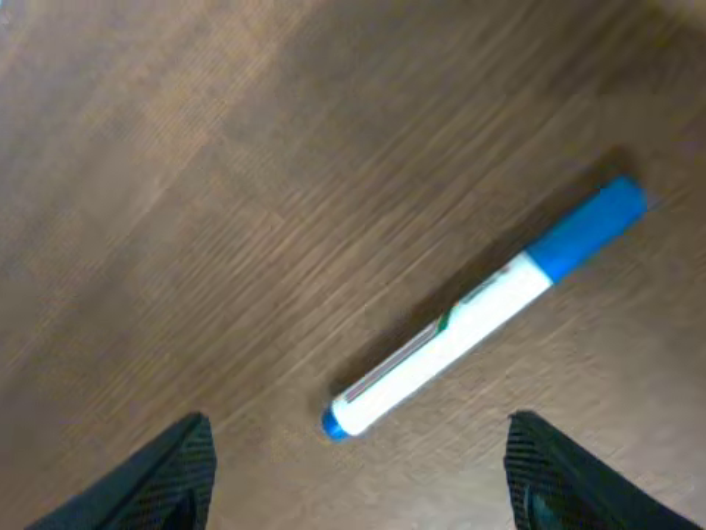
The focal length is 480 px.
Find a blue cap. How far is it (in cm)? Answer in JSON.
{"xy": [608, 214], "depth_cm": 15.4}
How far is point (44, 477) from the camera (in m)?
0.26
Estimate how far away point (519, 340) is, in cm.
17.7
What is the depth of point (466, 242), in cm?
18.1
